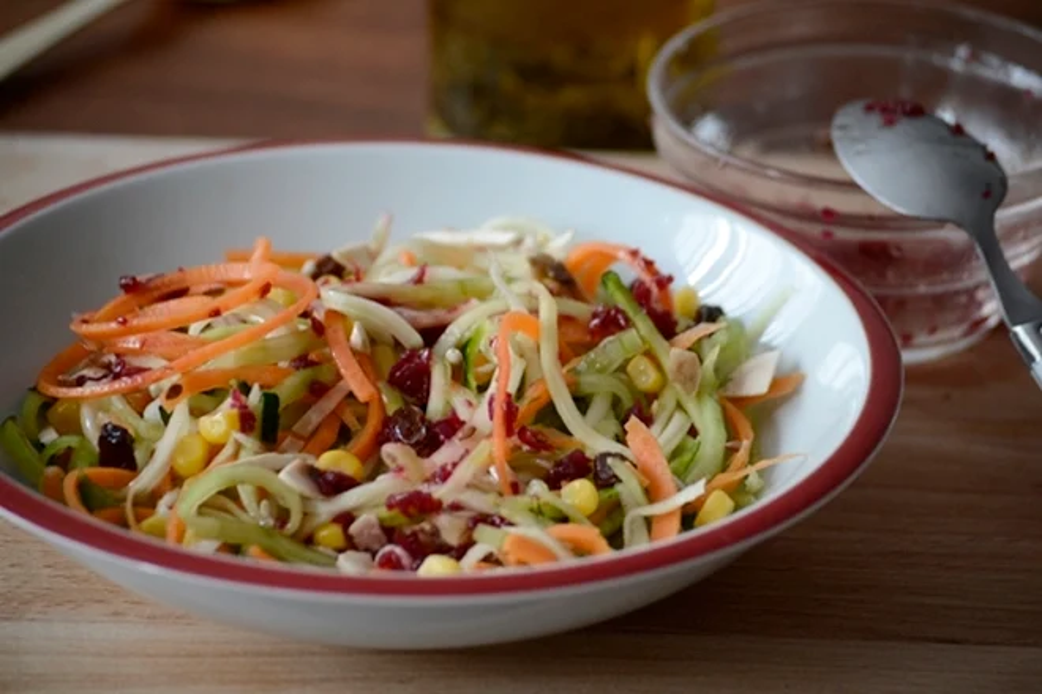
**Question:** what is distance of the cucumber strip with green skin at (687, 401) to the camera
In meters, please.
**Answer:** About 0.467 m.

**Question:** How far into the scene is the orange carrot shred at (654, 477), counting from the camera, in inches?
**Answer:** Depth: 17.4 in.

